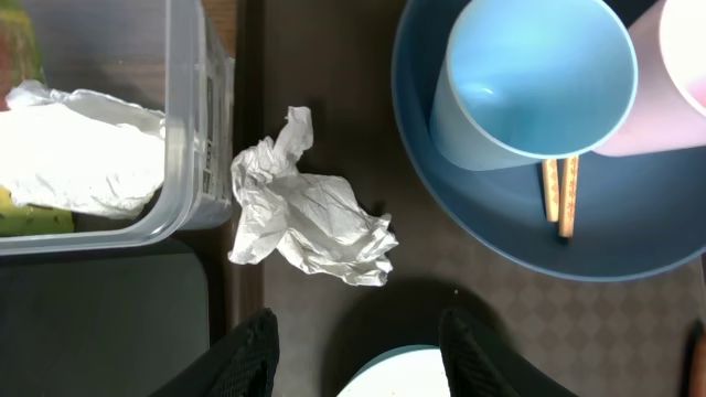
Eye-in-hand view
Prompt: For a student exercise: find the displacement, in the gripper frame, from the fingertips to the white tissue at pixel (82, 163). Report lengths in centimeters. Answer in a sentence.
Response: Your fingertips get to the white tissue at pixel (82, 163) if you move the hand 14.2 cm left, 0.7 cm up and 10.3 cm forward.

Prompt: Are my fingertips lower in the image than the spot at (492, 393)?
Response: No.

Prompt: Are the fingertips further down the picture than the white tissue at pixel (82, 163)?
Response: Yes.

